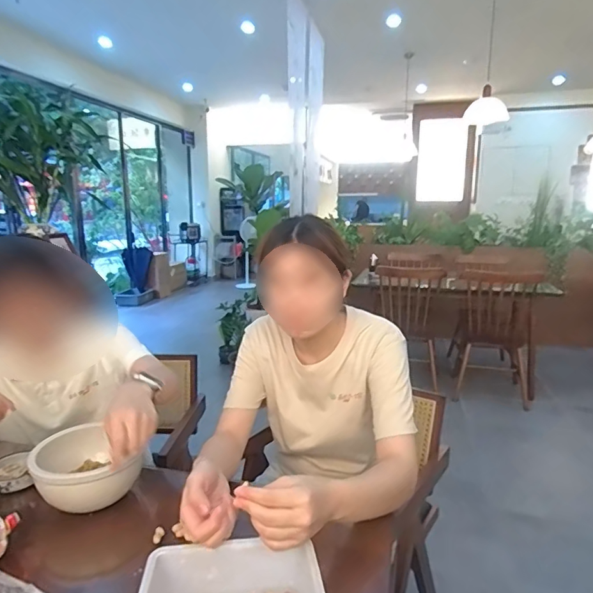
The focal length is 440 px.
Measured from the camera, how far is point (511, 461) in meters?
2.10

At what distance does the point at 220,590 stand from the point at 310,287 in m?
0.51

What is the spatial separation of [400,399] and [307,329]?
226 millimetres

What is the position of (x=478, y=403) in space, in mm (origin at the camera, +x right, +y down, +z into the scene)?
(1094, 645, 2670)

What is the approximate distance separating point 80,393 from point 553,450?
7.348 feet

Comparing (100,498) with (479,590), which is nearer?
(100,498)

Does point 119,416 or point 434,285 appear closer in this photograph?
point 119,416

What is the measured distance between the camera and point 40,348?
3.678ft

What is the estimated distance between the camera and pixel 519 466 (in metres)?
2.06

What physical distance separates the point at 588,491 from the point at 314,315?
5.851 ft

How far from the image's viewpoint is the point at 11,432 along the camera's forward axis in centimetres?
98.9

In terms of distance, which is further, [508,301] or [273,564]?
[508,301]

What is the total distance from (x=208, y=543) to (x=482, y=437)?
80.46 inches

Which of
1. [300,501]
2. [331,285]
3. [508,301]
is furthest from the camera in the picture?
[508,301]

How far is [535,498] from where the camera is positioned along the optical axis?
1.84 metres

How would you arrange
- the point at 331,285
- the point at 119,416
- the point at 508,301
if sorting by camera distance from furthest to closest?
the point at 508,301
the point at 331,285
the point at 119,416

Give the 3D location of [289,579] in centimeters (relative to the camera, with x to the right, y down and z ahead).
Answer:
(-0.9, 37.4, 58.6)

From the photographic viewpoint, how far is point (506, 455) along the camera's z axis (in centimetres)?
213.7

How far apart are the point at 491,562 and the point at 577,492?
0.63 metres

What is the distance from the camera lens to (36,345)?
3.673ft

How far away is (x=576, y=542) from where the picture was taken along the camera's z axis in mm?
1594

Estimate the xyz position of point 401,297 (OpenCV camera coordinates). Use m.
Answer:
(0.678, 0.008, 2.859)

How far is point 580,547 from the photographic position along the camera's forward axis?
157.6 centimetres
